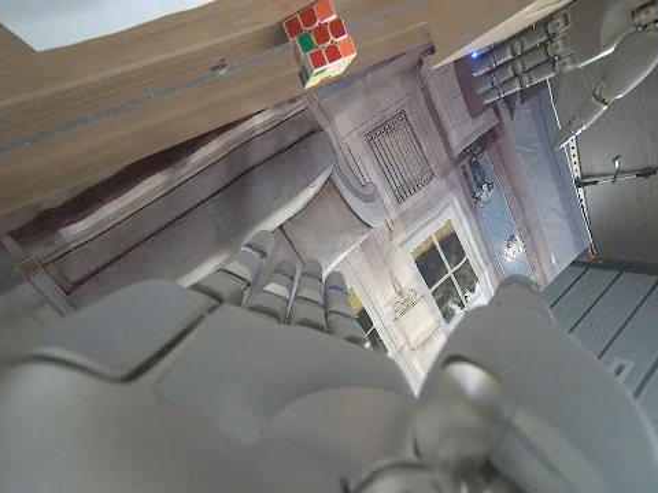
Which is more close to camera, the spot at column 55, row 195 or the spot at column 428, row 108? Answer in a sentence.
Of the spot at column 428, row 108 and the spot at column 55, row 195, the one nearer the lens is the spot at column 55, row 195.
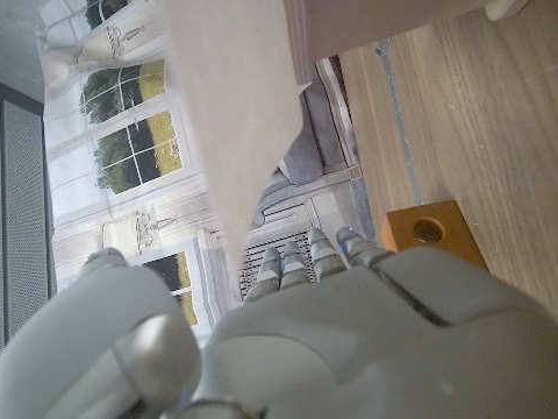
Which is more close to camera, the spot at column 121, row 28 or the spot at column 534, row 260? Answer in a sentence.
Of the spot at column 534, row 260 and the spot at column 121, row 28, the one nearer the lens is the spot at column 534, row 260.
